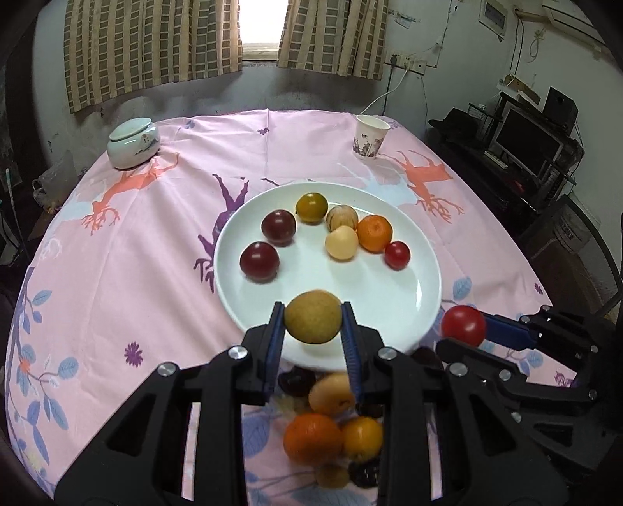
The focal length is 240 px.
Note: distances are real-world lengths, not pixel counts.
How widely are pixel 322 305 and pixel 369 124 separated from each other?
414 millimetres

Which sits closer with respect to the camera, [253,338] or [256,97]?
[253,338]

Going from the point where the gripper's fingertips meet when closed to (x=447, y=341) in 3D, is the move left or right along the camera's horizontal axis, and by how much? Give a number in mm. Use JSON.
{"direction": "right", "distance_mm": 78}

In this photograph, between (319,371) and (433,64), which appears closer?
(319,371)

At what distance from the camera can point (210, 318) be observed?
218mm

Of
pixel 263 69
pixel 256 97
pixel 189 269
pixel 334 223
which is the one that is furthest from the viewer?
pixel 256 97

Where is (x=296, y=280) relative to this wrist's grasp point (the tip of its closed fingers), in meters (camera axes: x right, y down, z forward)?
(-0.016, 0.001, 0.129)

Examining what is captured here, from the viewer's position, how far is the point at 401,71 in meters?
0.921

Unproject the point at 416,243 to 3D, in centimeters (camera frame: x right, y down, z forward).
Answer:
(13.7, -0.4, 29.3)

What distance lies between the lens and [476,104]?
102.2 centimetres

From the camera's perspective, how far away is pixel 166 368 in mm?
65

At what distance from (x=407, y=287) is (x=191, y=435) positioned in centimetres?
26.8

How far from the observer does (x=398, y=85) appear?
976 millimetres

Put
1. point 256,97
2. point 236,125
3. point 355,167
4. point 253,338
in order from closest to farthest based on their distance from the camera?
point 253,338 → point 355,167 → point 236,125 → point 256,97

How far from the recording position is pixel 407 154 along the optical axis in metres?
0.500

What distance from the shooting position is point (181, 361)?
186 millimetres

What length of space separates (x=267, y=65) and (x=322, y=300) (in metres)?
1.120

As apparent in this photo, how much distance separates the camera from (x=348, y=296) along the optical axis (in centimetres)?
25.3

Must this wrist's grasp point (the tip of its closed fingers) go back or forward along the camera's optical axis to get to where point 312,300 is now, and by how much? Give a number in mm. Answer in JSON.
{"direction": "back", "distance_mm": 21}

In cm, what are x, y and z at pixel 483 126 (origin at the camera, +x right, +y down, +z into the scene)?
(105.4, -73.8, 104.0)

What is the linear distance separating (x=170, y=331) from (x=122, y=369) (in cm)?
7.5

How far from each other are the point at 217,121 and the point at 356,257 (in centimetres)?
52.4

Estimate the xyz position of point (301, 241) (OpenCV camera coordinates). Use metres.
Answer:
(-0.012, -0.007, 0.296)

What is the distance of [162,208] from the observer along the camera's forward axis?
0.311 m

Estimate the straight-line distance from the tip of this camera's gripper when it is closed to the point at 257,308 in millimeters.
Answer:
113

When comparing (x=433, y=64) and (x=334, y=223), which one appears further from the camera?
(x=433, y=64)

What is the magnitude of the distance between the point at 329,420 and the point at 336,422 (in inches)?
0.97
